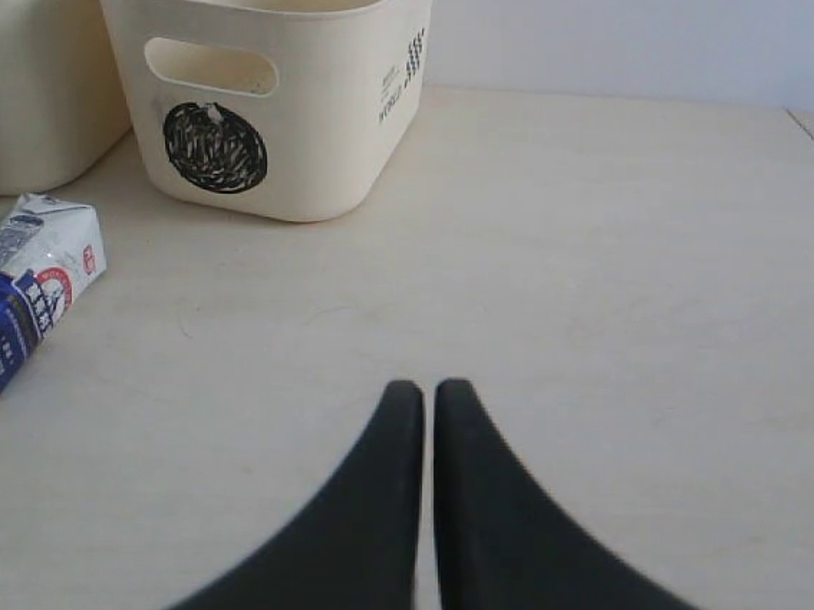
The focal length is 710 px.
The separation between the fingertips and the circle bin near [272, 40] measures 0.305 m.
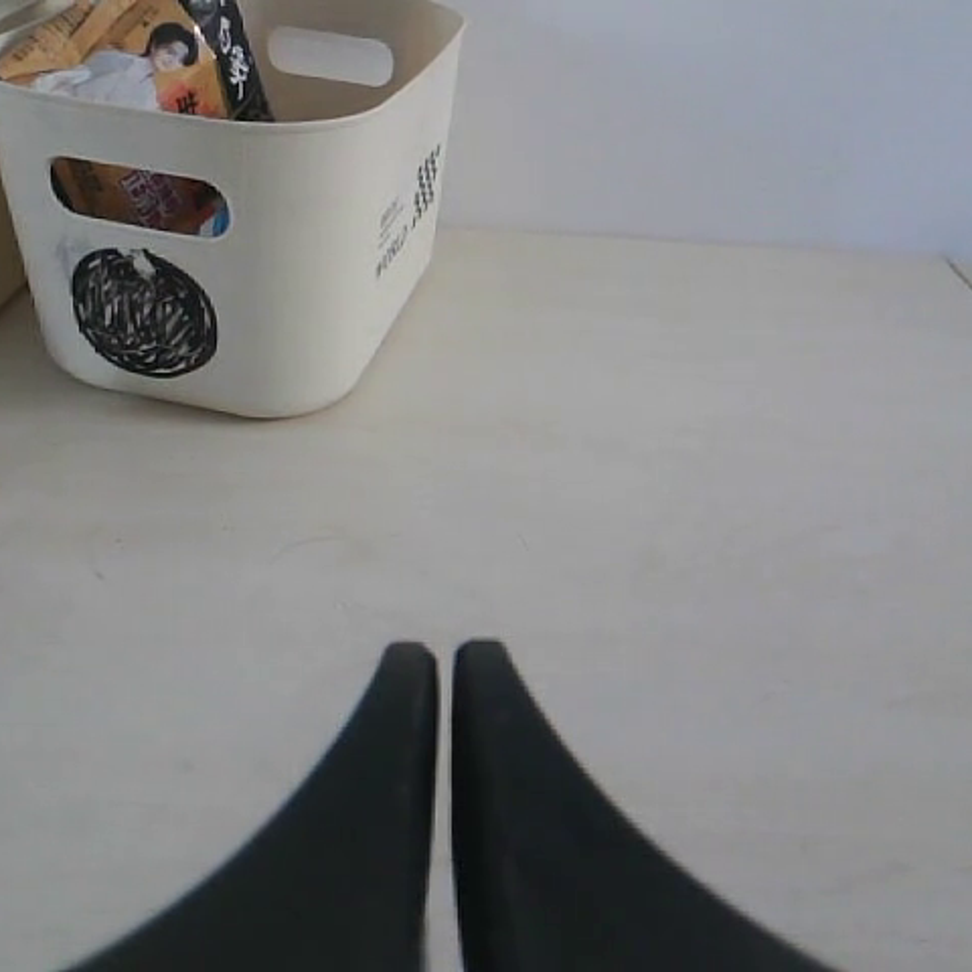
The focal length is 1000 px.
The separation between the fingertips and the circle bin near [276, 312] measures 0.324 m.
